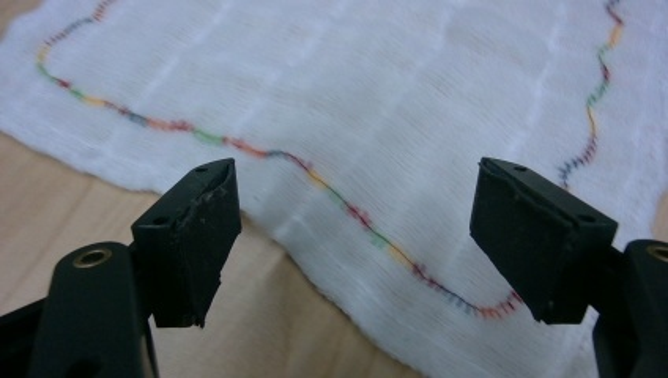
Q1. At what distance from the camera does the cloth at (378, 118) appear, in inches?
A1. roughly 5.6 in

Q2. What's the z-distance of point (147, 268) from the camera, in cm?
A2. roughly 6.9 cm

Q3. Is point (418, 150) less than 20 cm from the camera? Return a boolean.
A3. true

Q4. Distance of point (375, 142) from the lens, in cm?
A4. roughly 13.8 cm

